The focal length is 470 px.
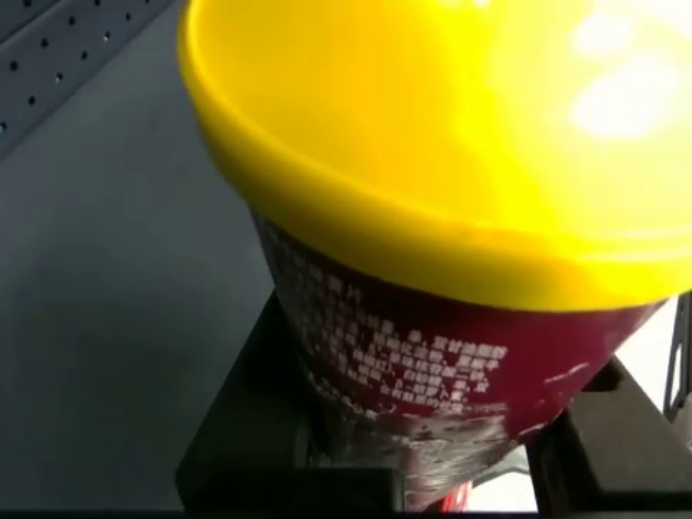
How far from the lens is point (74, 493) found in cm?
20.5

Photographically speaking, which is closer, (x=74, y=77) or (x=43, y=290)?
(x=43, y=290)

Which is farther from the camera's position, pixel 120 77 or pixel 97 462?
pixel 120 77

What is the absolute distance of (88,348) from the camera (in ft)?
0.783

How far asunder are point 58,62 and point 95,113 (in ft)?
0.113

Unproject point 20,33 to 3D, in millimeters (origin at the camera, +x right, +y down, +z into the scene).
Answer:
(-183, -127, 281)

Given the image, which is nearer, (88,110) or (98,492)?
(98,492)

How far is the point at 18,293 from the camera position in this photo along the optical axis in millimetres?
251

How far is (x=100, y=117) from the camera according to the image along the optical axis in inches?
12.83

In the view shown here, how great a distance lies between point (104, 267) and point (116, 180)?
0.207 ft

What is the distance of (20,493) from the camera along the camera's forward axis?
20.4 cm

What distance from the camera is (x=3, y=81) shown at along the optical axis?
28.0 cm

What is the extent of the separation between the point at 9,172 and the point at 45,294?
0.305 feet

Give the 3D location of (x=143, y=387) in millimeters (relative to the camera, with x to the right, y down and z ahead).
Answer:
(-96, 61, 230)

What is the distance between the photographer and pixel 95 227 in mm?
276

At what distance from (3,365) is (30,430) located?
0.036 m

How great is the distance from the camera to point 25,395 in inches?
8.85

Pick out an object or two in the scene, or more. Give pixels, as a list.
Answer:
- can (407, 376)
